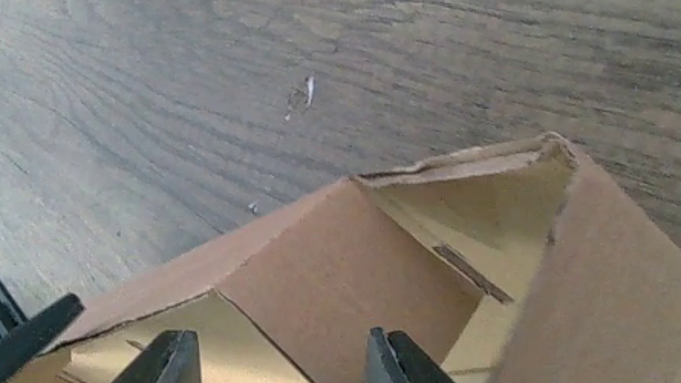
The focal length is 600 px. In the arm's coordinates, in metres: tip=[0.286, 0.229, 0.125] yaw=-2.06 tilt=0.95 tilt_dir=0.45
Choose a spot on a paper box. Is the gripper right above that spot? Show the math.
Paper box: at (553, 354)
Spot straight below the gripper: (353, 345)
Error right in the picture ~ 0.029 m
Error up in the picture ~ 0.002 m
Picture right, in the arm's axes = (cos(yaw), sin(yaw)) = (cos(-2.06), sin(-2.06)) = (-0.470, -0.883)
Picture up, in the arm's axes = (-sin(yaw), cos(yaw)) = (0.883, -0.470)
Move = error right * picture right + error up * picture up = 0.029 * (-0.470, -0.883) + 0.002 * (0.883, -0.470) = (-0.012, -0.027) m
Target = tip + move = (0.286, 0.229) + (-0.012, -0.027) = (0.274, 0.202) m
Distance to move = sqrt((-0.012)**2 + (-0.027)**2) = 0.030 m
Lined up (within 0.02 m)? 0.030 >= 0.02, so no
